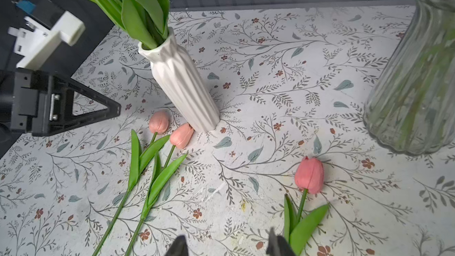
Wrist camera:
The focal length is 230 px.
Horizontally in the image, which side of the white vase located at (176, 75) is the gripper on?
Answer:
right
Left or right: which way does the pink tulip located at (309, 176) travel to reach the white vase located at (176, 75) in this shot?
Answer:
left
